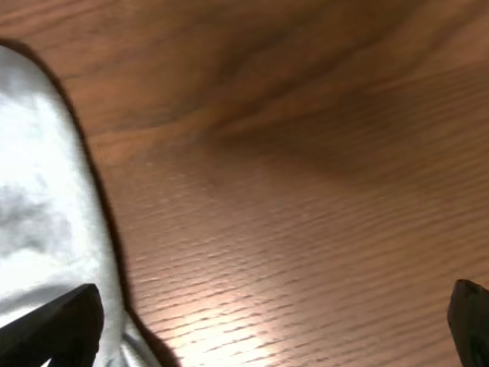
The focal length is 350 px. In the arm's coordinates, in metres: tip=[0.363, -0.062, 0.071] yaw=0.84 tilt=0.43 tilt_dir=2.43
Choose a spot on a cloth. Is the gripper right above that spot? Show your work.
Cloth: at (20, 244)
Where the gripper would land: (274, 253)
Error right in the image ≈ -0.128 m
Error up in the image ≈ 0.003 m
Image right, in the arm's axes = (cos(yaw), sin(yaw)) = (cos(0.84), sin(0.84)) = (0.667, 0.745)
Image up, in the arm's axes = (-sin(yaw), cos(yaw)) = (-0.745, 0.667)
Move = error right × image right + error up × image up = -0.128 × (0.667, 0.745) + 0.003 × (-0.745, 0.667) = (-0.088, -0.093) m
Goal = tip + move = (0.363, -0.062) + (-0.088, -0.093) = (0.275, -0.155) m
Length of the move = √((-0.088)² + (-0.093)²) = 0.128 m
Lined up (within 0.02 m)? 0.128 ≥ 0.02, so no
